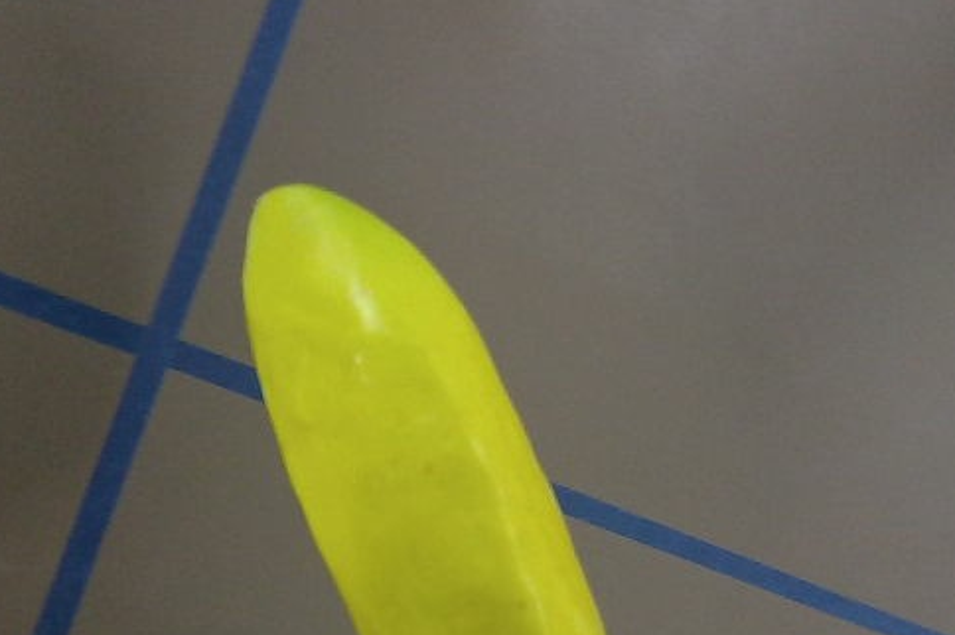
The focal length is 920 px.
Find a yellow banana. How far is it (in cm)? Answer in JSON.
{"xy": [425, 493], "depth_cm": 15.6}
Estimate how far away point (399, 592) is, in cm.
16.0
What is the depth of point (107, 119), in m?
0.292
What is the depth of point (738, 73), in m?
0.378
